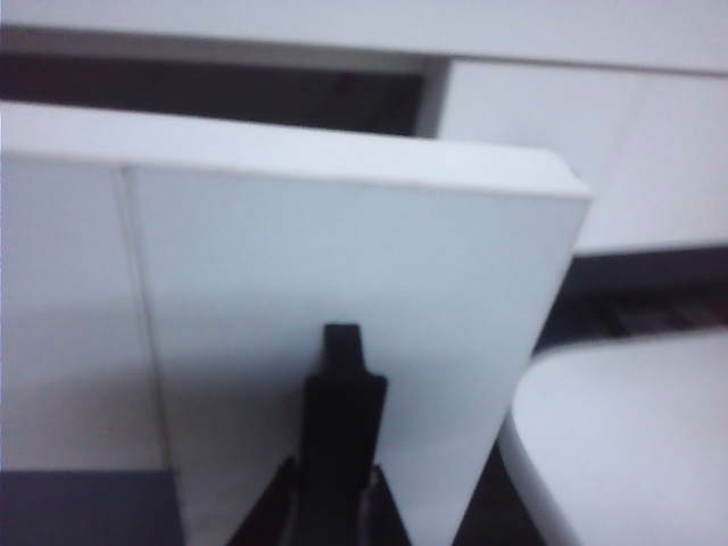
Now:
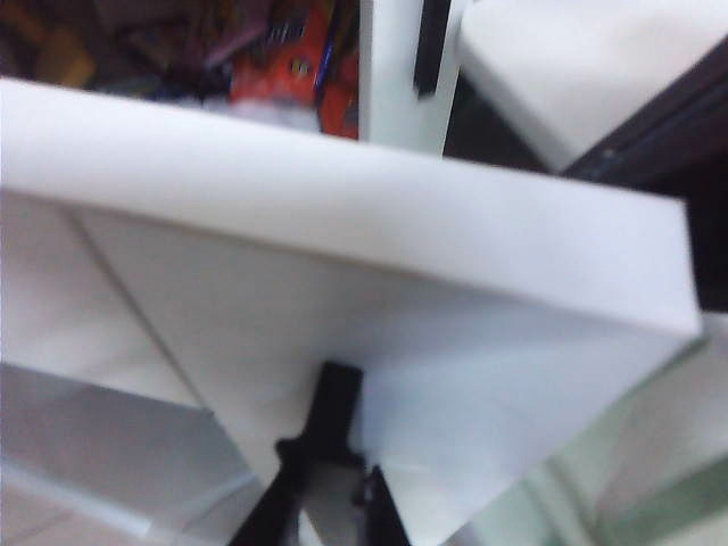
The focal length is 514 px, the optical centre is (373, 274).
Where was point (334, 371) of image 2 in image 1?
moved
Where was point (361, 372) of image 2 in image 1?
moved
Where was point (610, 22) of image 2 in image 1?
[634, 390]
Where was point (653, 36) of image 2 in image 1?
[699, 426]
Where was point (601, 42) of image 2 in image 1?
[624, 428]
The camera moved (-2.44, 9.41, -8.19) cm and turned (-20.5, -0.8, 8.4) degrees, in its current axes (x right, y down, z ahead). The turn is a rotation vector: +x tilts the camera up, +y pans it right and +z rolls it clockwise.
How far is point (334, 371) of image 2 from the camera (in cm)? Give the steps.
Match in image 1: it moved, so can't triangulate
Estimated depth ≈ 8.2 cm
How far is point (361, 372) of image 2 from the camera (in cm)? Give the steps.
Match in image 1: it moved, so can't triangulate
Estimated depth ≈ 8.3 cm
